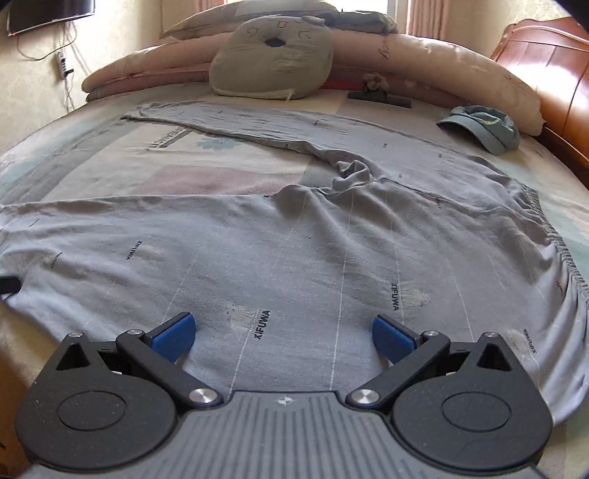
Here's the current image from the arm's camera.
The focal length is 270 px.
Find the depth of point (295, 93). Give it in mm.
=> 533mm.
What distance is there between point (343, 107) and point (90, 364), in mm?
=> 569mm.
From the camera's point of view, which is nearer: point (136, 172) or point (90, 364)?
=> Point (90, 364).
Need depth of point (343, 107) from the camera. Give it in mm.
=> 491mm.
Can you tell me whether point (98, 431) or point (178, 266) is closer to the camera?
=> Point (98, 431).
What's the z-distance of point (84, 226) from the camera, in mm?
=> 210mm.
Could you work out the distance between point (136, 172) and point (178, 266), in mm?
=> 195mm.
